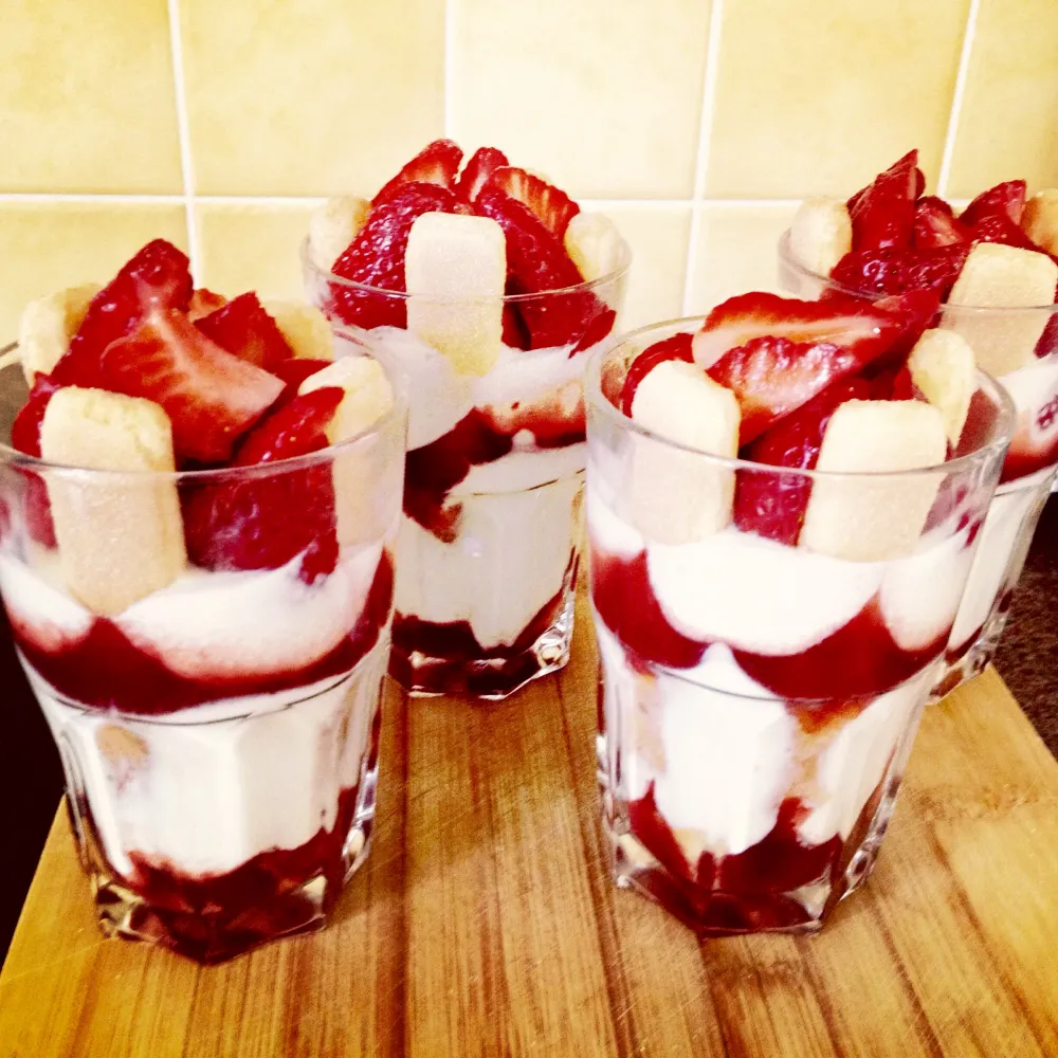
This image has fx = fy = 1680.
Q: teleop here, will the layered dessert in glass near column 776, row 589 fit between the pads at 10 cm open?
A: yes
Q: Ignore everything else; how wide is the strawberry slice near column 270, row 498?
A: 3 cm
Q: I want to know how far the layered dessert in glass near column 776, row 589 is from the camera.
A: 34 cm
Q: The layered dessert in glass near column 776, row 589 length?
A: 13 cm
